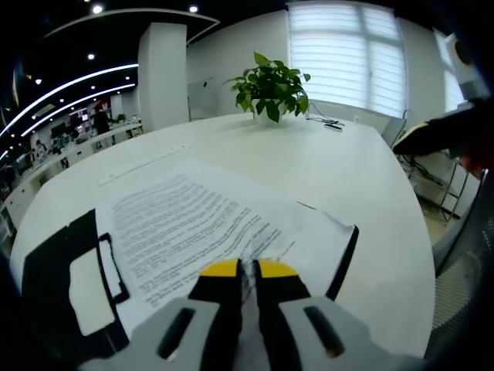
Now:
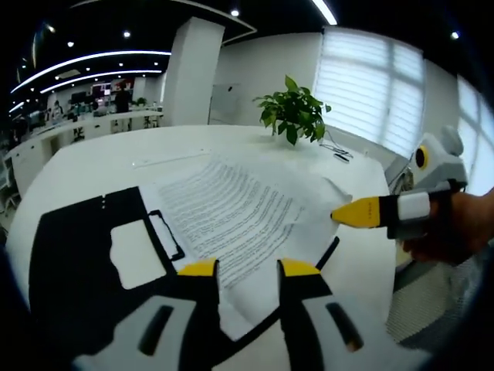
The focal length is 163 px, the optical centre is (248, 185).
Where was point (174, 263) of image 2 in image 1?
[118, 306]
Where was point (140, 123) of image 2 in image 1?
[124, 138]
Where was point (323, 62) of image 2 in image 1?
[293, 38]
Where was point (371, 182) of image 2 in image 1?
[371, 146]
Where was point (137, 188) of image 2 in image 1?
[94, 210]
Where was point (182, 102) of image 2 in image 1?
[159, 108]
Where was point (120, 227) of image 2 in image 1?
[76, 260]
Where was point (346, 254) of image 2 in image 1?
[372, 248]
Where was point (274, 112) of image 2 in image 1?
[248, 91]
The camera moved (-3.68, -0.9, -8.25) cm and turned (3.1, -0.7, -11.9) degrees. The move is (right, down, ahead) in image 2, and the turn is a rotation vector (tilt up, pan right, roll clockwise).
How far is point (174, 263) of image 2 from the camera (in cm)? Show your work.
In image 1: (118, 306)
Lens distortion: too large to triangulate
Depth by eye ≈ 14.8 cm
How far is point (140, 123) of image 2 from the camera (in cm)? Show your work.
In image 1: (124, 138)
Lens distortion: too large to triangulate
Depth by eye ≈ 357.0 cm
